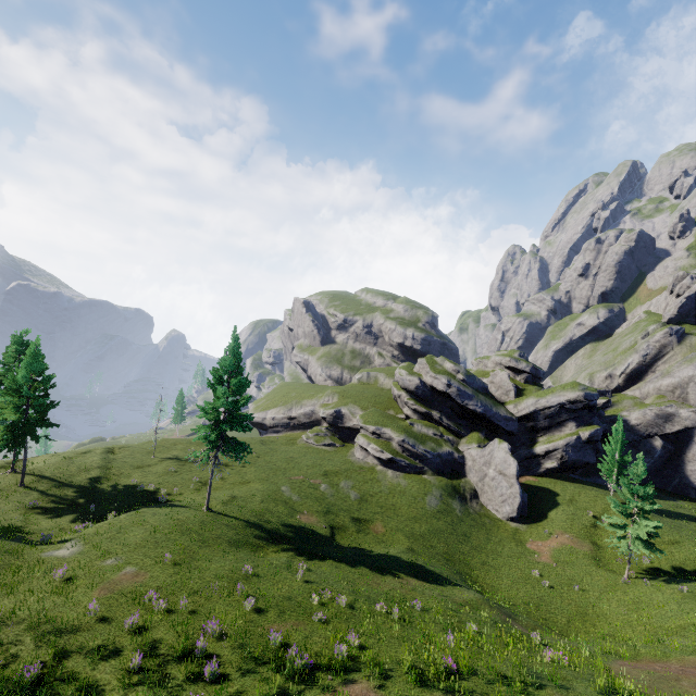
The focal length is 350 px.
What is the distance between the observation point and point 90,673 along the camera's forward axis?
13688 mm

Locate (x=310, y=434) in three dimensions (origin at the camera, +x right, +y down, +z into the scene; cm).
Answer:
(-585, 1349, 5428)

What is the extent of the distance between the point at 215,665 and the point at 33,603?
10.2 metres

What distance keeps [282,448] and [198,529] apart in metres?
24.0

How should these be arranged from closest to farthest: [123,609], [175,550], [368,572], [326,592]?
[123,609] → [326,592] → [175,550] → [368,572]

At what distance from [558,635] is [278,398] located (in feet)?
162

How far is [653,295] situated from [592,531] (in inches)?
2548

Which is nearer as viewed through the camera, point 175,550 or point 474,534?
point 175,550

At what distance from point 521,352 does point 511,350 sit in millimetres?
1820

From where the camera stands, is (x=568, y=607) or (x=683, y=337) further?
(x=683, y=337)

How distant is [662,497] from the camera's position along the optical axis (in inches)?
1816

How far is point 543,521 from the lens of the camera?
133ft

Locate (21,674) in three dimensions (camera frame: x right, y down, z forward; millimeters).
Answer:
(-12164, 12164, 12953)

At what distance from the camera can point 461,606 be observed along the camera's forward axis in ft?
77.4

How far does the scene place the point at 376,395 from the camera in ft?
198

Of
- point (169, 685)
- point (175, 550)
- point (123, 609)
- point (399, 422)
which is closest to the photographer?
point (169, 685)

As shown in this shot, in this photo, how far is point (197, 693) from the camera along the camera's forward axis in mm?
13023

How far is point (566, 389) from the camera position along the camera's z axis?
160ft

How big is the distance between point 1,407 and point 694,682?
1958 inches

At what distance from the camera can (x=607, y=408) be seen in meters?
54.1

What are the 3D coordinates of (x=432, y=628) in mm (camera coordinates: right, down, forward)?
(4473, 14862, 18469)

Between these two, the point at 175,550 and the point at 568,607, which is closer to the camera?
the point at 175,550

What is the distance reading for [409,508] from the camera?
3888 centimetres
